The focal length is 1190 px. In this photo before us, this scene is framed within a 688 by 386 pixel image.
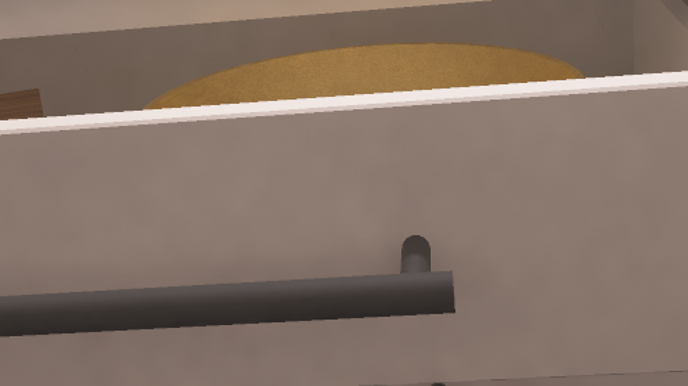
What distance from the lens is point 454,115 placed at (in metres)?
0.320

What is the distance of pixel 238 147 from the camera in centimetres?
32.7

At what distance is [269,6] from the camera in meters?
0.433

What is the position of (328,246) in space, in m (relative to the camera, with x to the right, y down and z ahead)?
(-0.004, 0.015, 0.336)

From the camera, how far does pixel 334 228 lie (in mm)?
334

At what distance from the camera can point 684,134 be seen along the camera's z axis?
317mm

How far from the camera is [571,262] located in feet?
1.090

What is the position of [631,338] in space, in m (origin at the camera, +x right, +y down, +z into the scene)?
(0.082, 0.041, 0.339)

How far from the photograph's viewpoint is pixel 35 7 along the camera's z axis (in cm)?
43.9

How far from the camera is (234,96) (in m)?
0.498

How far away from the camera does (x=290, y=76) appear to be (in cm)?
51.1
